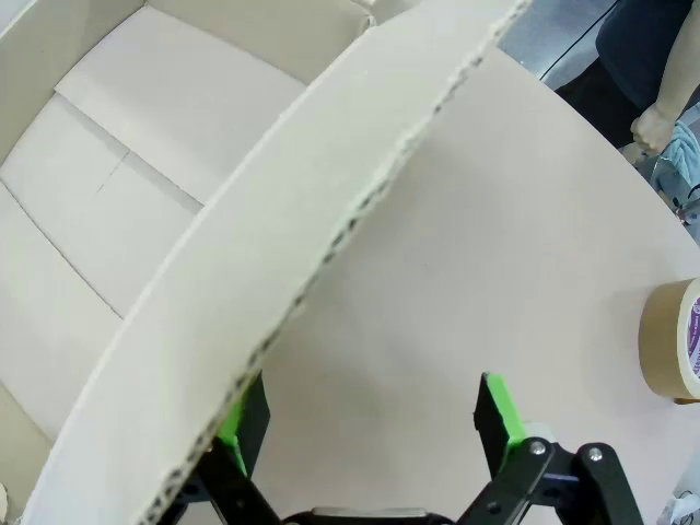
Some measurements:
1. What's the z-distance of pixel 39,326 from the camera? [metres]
Around 0.228 m.
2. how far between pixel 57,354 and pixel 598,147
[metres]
Around 0.494 m.
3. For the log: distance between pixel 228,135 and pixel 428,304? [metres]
Around 0.189 m.
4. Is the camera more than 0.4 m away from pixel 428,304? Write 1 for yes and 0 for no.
0
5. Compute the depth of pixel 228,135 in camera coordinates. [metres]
Around 0.266 m.
